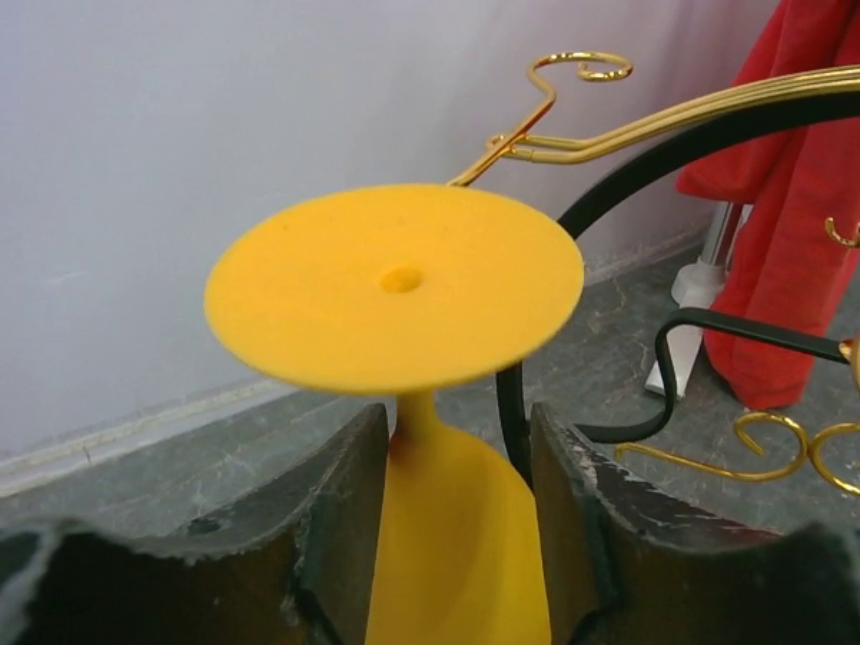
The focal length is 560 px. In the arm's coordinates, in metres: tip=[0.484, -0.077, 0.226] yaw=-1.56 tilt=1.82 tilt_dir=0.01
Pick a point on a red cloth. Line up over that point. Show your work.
Red cloth: at (809, 175)
Spot straight below the gripper: (457, 414)
Offset right in the image ≈ 0.222 m
Offset up in the image ≈ 0.237 m
Image right, in the arm's axes = (cos(yaw), sin(yaw)) = (cos(-1.56), sin(-1.56)) = (0.011, -1.000)
Image up, in the arm's axes = (-sin(yaw), cos(yaw)) = (1.000, 0.011)
Move = offset right × image right + offset up × image up = 0.222 × (0.011, -1.000) + 0.237 × (1.000, 0.011) = (0.239, -0.219) m
New position = tip + move = (0.484, -0.077) + (0.239, -0.219) = (0.723, -0.296) m
Length of the move = √(0.239² + (-0.219)²) = 0.324 m
Lined up before the move (within 0.02 m)? 0.324 ≥ 0.02, so no
